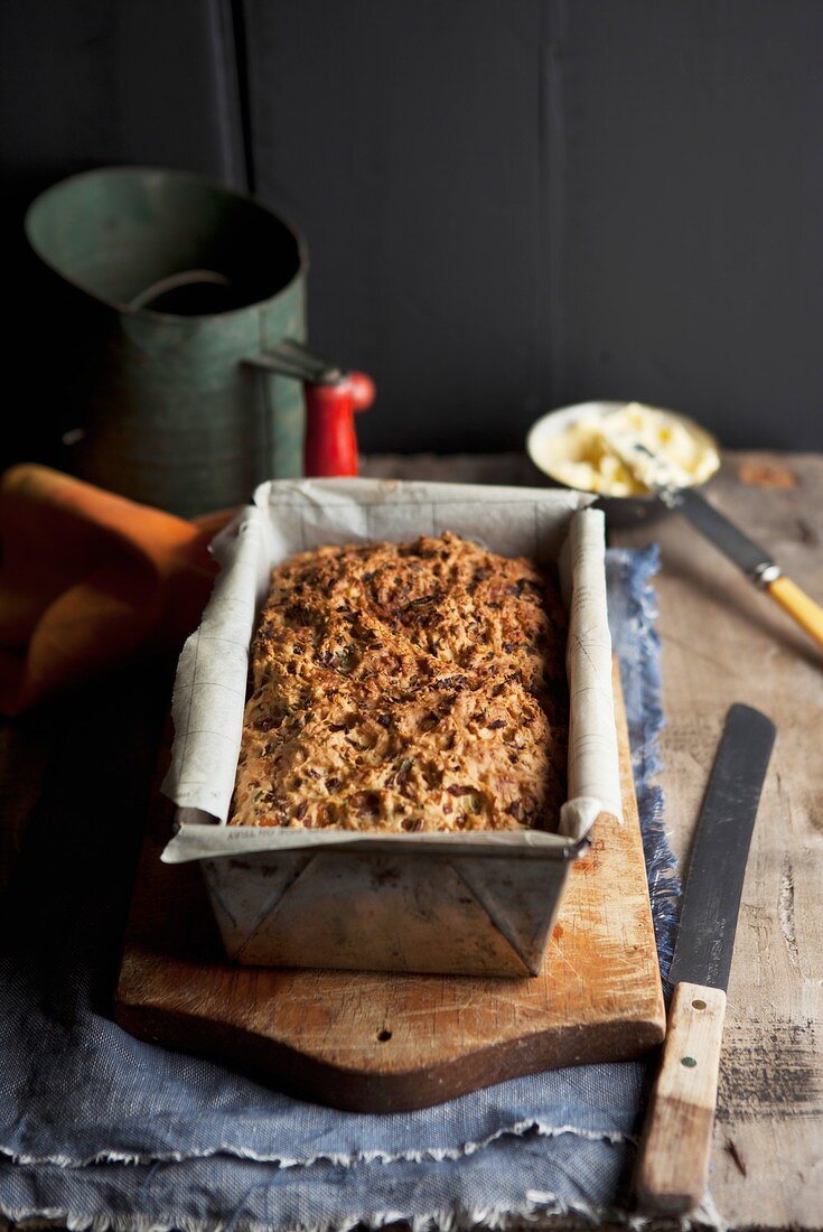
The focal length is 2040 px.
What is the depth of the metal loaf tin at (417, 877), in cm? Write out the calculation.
Opposite edges: (389, 481), (389, 971)
Physical size across the line of sight ≈ 15.9 cm
Size in the image = 971 - 481 = 490 px
Depth = focal length × physical size / size in the image = 2040 × 15.9 / 490 = 66.2 cm
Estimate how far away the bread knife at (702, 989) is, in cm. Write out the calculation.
Opposite edges: (744, 703), (664, 1214)
Physical size across the line of sight ≈ 17.9 cm
Size in the image = √((744 - 664)² + (1214 - 703)²) = 517 px
Depth = focal length × physical size / size in the image = 2040 × 17.9 / 517 = 70.6 cm
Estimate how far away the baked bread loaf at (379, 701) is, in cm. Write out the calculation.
Opposite edges: (248, 682), (567, 682)
Physical size across the line of sight ≈ 11.1 cm
Size in the image = 567 - 248 = 319 px
Depth = focal length × physical size / size in the image = 2040 × 11.1 / 319 = 71.0 cm
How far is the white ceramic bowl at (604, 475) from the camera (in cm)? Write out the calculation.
Opposite edges: (527, 455), (720, 455)
Physical size across the line of sight ≈ 8.8 cm
Size in the image = 720 - 527 = 193 px
Depth = focal length × physical size / size in the image = 2040 × 8.8 / 193 = 93.0 cm
